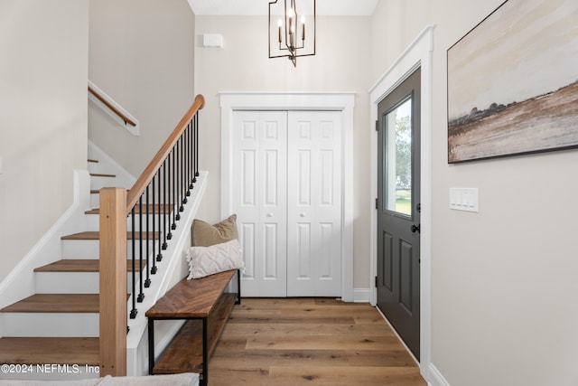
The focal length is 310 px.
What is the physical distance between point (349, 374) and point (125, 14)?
461 cm

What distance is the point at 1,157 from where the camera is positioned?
198 cm

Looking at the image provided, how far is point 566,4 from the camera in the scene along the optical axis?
0.99 meters

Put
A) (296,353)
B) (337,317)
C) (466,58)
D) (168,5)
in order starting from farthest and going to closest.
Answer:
1. (168,5)
2. (337,317)
3. (296,353)
4. (466,58)

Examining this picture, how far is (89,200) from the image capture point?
2.88 metres

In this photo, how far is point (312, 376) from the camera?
6.67 ft

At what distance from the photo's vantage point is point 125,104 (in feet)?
12.7

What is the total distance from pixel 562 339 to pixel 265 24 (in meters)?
3.47

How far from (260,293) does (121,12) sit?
12.6 feet

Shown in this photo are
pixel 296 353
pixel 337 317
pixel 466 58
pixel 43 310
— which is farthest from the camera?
pixel 337 317

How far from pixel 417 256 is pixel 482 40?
4.63ft

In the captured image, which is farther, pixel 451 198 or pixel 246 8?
pixel 246 8

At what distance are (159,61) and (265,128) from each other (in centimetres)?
173

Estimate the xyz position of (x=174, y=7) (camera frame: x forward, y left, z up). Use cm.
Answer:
(388, 144, 233)

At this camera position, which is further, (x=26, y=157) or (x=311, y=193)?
(x=311, y=193)

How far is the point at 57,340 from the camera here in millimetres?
1892

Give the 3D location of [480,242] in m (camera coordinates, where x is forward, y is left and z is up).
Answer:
(1.48, -0.92, -0.24)

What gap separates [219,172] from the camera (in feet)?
11.0

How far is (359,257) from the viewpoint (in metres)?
3.38

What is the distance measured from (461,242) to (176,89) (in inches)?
142

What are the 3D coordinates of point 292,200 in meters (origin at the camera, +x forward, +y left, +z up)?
(3.41, -0.03, -0.08)

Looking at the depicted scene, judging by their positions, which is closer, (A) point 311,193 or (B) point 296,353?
(B) point 296,353

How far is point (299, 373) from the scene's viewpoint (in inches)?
81.3
